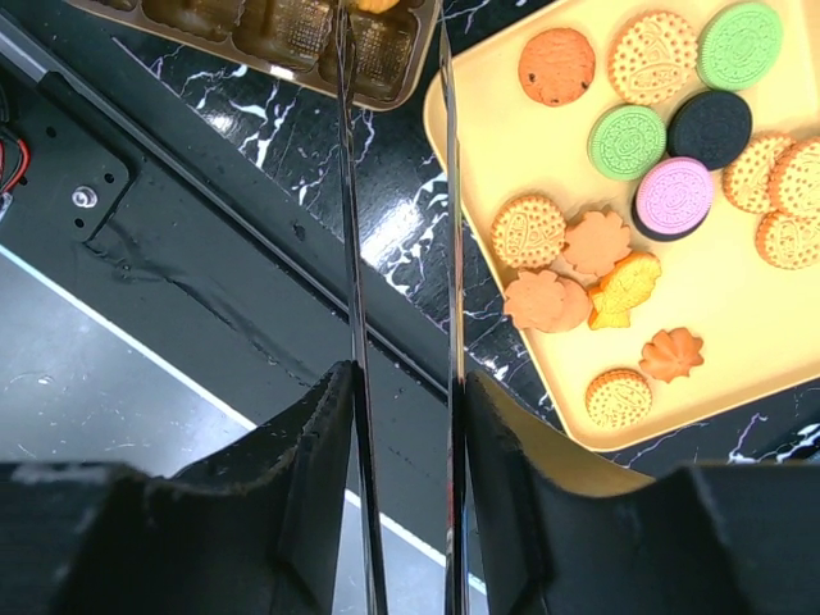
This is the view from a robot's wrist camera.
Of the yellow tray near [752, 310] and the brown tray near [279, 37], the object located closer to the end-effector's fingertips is the brown tray.
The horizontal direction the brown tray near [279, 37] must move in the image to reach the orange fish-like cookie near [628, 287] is right.
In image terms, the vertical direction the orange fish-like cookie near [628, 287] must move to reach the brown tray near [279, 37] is up.
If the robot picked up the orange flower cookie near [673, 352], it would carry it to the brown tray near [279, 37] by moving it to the left in the frame.
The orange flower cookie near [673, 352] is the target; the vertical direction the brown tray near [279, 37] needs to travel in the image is down.
